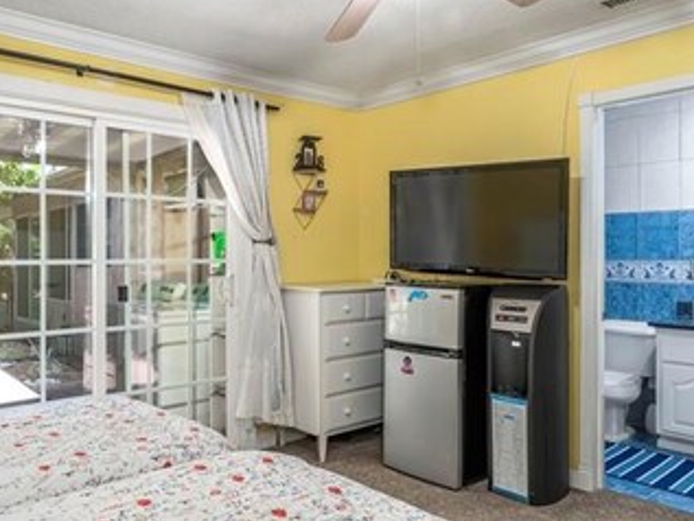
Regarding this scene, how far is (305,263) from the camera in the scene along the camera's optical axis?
423cm

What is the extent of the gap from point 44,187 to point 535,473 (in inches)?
115

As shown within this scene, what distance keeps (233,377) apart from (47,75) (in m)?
2.08

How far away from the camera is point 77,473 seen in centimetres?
181

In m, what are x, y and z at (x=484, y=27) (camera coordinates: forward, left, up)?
(3.31, -0.69, 1.23)

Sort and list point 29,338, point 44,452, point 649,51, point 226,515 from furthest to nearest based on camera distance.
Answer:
point 649,51 > point 29,338 > point 44,452 > point 226,515

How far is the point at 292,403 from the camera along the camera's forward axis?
3820 millimetres

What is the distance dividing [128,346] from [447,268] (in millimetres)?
1923

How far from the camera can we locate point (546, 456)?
3283 mm

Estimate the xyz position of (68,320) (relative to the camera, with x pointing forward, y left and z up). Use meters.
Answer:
(2.99, 1.51, -0.33)

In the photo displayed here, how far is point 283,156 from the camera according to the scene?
13.4 ft

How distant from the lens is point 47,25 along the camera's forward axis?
2795 mm

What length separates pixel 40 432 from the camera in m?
2.11

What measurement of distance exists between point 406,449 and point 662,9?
2.61 metres

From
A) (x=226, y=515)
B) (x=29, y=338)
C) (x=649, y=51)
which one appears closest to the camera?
(x=226, y=515)

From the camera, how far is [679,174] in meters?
4.78

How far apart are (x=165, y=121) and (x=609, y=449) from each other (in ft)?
11.8

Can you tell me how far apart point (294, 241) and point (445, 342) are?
50.9 inches

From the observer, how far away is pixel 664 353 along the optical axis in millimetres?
4328

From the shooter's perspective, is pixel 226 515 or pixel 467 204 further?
pixel 467 204

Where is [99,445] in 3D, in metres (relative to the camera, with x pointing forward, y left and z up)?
(2.01, 0.90, -0.67)

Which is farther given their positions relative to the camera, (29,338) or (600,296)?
(600,296)
